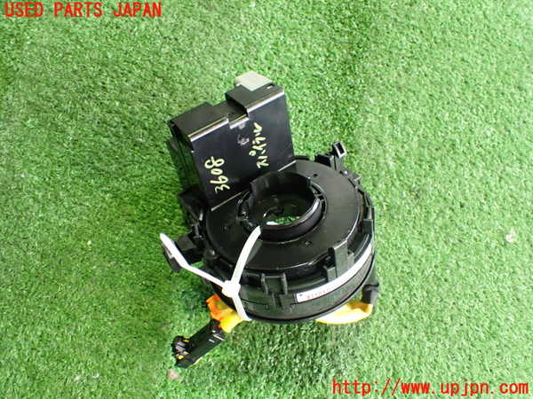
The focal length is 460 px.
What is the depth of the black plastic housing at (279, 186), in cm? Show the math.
Endpoints: (259, 74), (261, 320)
True size ≈ 14.6 cm
Size in the image = √((261 − 259)² + (320 − 74)²) = 246 px
Depth = focal length × true size / size in the image = 460 × 14.6 / 246 = 27.3 cm
